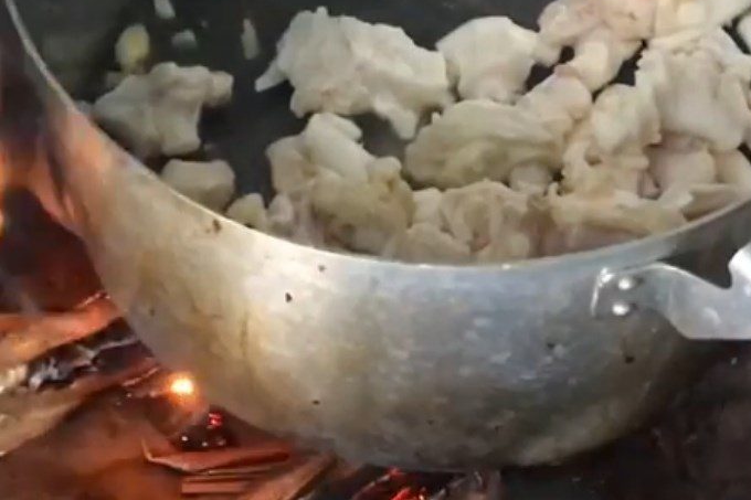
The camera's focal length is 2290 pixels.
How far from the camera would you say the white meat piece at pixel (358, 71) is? 0.848 m
